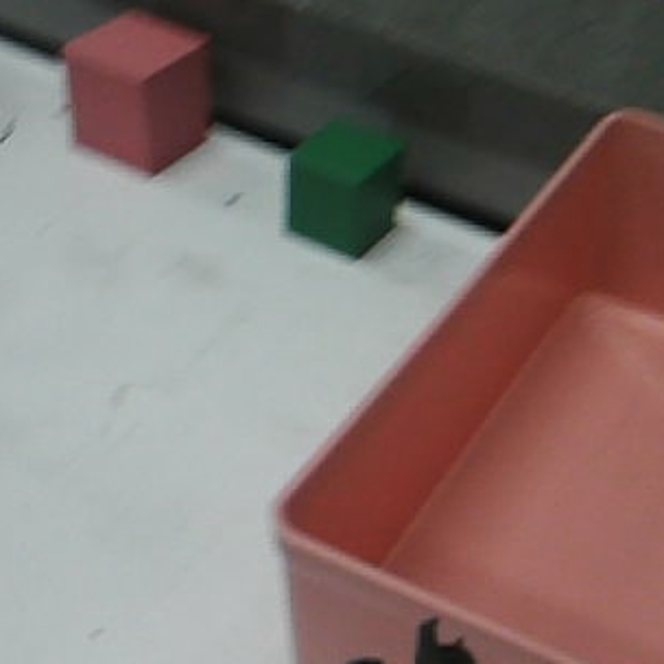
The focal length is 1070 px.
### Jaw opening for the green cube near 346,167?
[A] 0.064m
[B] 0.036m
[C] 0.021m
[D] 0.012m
[A]

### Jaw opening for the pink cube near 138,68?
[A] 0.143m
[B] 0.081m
[B]

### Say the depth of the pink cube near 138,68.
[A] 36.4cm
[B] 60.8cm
[B]

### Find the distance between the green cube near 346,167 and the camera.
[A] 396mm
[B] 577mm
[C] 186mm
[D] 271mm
[B]

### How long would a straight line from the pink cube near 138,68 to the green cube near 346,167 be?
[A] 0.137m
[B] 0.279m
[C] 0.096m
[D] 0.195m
[A]

